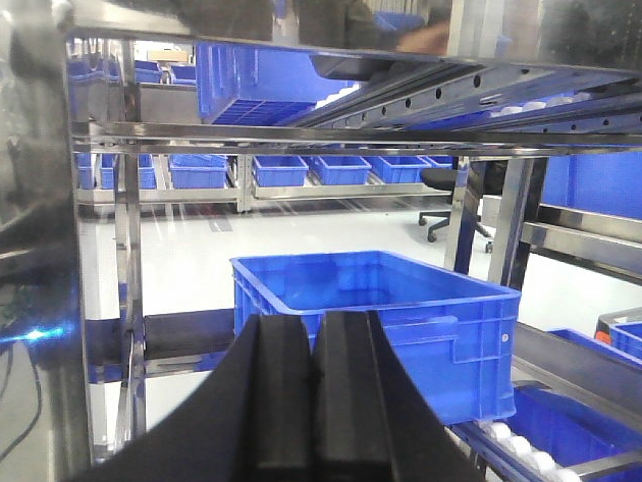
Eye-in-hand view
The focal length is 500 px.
Measured from the camera, the open-topped blue plastic bin near (405, 324) is 24.0 in away.
Point (423, 87) is at a depth of 17.1 in.
Point (236, 108) has a depth from the camera of 24.1 in.
Measured from the camera, the farther of point (42, 50) and point (348, 321) is point (42, 50).
From the camera's viewpoint, the farther of point (538, 166) and point (38, 204) is point (538, 166).
